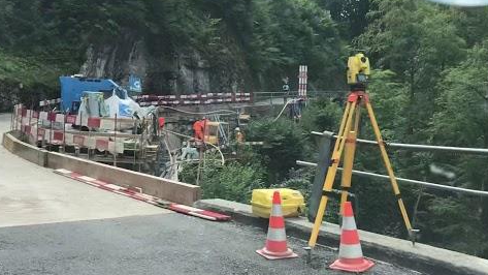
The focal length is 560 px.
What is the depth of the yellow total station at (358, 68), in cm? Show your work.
Edge pixels: (359, 52), (359, 90)
True size ≈ 37.0 cm
Size in the image = 90 - 52 = 38 px
Depth = focal length * true size / size in the image = 560 * 37.0 / 38 = 545.3 cm
